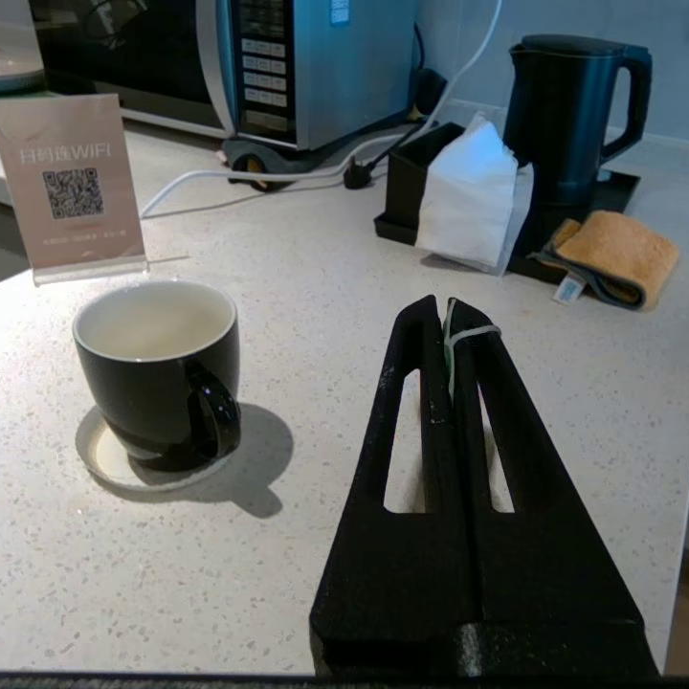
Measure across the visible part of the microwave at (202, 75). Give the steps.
Physical span ≈ 56.2 cm
Endpoints: (46, 75), (411, 75)
Span in pixels = 411 − 46 = 365 px
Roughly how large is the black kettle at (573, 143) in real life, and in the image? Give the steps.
Physical span ≈ 19.0 cm
Endpoints: (569, 205), (582, 37)
Span in pixels = √((582 − 569)² + (205 − 37)²) = 169 px
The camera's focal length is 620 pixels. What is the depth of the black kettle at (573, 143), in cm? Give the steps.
Depth = focal length × physical span / span in pixels = 620 × 19.0 / 169 = 69.7 cm
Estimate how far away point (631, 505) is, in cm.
39.1
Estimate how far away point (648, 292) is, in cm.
57.8
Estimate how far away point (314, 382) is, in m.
0.471
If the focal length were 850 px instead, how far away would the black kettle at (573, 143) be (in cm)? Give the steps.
Depth = focal length × physical span / span in pixels = 850 × 19.0 / 169 = 95.6 cm
